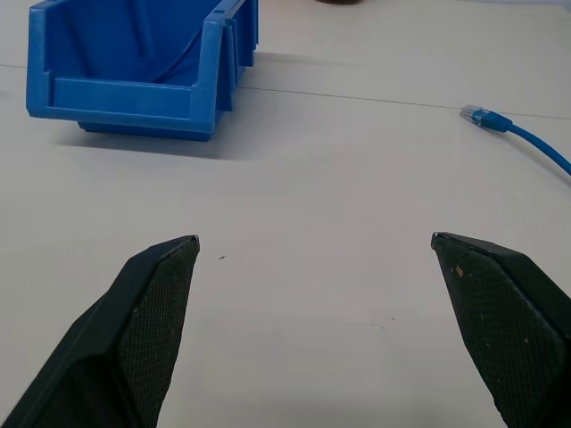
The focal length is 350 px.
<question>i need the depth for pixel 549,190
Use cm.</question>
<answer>The depth is 23.3 cm.</answer>
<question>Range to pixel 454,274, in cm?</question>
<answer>Its depth is about 9.2 cm.</answer>
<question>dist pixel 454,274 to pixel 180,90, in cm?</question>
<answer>They're about 18.9 cm apart.</answer>
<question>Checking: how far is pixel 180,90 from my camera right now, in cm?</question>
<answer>Pixel 180,90 sits about 21.7 cm away.</answer>
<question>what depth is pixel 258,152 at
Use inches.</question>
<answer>Maybe 9.7 in.</answer>
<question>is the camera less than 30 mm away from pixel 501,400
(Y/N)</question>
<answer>N</answer>
